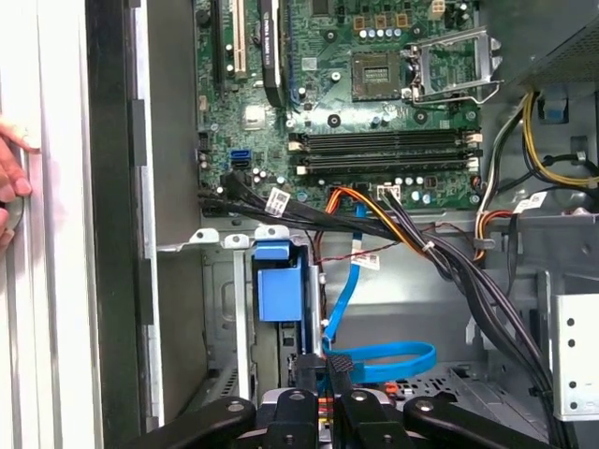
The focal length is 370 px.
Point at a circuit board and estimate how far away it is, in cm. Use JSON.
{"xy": [342, 126], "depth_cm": 32.6}
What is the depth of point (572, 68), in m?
0.264
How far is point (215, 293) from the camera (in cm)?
34.3
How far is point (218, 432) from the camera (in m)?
0.097
